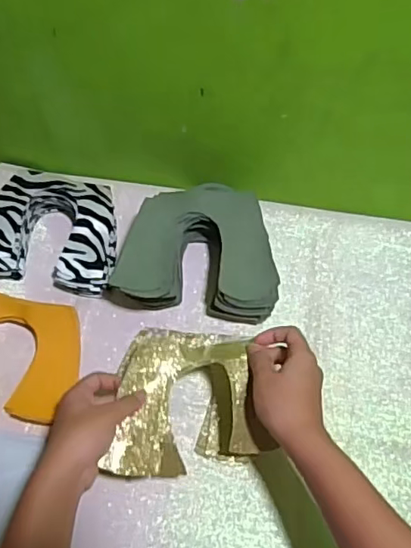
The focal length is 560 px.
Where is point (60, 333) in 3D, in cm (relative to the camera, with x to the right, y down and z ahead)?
(-15.9, 6.4, 60.7)

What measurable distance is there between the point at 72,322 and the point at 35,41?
296 millimetres

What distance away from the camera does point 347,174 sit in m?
0.647

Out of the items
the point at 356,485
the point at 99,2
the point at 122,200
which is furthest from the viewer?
the point at 122,200

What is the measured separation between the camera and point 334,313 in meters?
0.643

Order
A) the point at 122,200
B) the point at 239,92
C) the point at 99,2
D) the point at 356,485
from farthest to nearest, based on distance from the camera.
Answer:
the point at 122,200 > the point at 239,92 > the point at 99,2 > the point at 356,485

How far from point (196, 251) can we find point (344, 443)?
10.62 inches

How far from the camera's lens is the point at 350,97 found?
0.548 meters

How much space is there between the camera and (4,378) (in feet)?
1.970

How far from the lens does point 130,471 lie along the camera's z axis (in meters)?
0.498

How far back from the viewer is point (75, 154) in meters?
0.684

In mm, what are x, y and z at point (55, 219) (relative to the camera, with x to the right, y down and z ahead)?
(-186, -69, 684)

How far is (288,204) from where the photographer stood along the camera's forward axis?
70.5cm

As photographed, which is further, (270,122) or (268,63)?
(270,122)

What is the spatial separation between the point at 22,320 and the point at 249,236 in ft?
0.870

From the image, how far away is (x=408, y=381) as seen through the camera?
24.09 inches

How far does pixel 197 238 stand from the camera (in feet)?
2.227

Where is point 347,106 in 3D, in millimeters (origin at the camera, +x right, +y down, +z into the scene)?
(143, -170, 558)

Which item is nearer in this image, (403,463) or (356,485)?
(356,485)

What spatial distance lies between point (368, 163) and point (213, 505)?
40.2 cm

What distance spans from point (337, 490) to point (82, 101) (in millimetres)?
467

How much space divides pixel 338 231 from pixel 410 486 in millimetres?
295

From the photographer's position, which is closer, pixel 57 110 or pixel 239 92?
pixel 239 92
